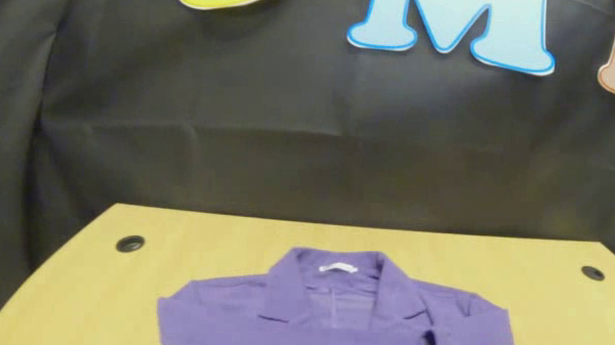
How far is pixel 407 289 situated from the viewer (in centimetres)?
40.0

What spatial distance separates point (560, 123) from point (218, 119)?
695 mm

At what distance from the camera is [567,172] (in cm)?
53.0

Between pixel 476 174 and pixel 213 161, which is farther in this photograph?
pixel 213 161

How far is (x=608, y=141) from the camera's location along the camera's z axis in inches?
19.04

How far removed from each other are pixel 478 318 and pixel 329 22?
0.617 meters

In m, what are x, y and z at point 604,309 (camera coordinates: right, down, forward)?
(0.472, 0.245, 0.322)

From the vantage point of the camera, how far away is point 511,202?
0.578m

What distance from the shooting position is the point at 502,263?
49.1cm

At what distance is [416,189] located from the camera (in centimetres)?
61.1

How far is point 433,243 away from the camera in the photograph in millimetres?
576

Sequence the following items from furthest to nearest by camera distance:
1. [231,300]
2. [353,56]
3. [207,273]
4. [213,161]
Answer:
[213,161] > [353,56] > [207,273] > [231,300]

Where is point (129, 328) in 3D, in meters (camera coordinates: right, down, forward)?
(-0.251, 0.208, 0.339)

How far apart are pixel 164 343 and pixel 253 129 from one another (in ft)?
1.547

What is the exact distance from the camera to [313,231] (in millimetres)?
619

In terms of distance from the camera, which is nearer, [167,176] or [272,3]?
[272,3]

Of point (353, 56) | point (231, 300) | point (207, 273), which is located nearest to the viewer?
point (231, 300)

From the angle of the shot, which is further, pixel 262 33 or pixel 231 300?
pixel 262 33

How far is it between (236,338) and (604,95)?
80.8cm

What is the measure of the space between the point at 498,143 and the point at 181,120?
65.8 centimetres

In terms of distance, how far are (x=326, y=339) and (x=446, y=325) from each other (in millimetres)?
150

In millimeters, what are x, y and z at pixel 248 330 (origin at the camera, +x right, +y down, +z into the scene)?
(-74, 187, 316)

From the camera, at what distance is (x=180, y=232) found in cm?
59.6
